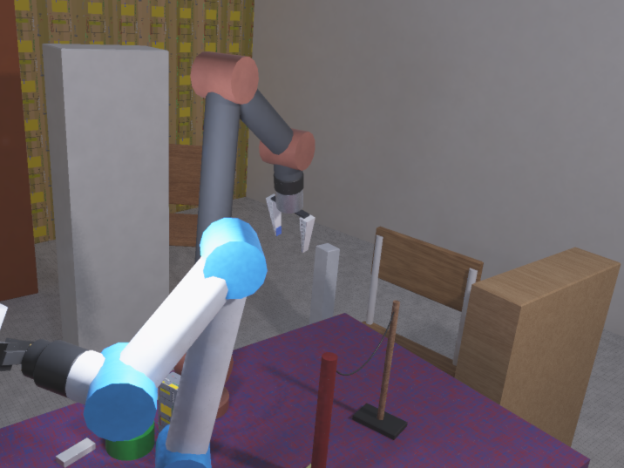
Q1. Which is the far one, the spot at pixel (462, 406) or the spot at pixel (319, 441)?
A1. spot at pixel (462, 406)

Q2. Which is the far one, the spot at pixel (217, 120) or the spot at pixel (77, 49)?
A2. spot at pixel (77, 49)

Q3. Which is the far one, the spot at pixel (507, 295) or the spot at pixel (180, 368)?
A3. spot at pixel (507, 295)

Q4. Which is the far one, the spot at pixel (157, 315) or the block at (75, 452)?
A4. block at (75, 452)

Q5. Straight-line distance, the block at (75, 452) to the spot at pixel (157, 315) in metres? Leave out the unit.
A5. 0.51

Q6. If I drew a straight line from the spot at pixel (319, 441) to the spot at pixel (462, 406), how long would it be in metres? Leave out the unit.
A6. 0.49

